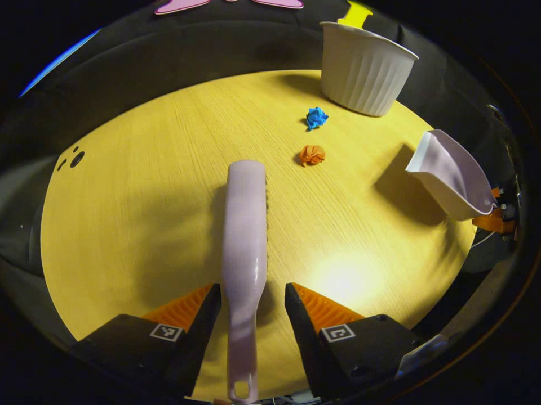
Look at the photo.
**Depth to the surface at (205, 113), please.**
~281 millimeters.

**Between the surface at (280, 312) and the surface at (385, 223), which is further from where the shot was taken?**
The surface at (385, 223).

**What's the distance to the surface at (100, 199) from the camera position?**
~185 millimeters.

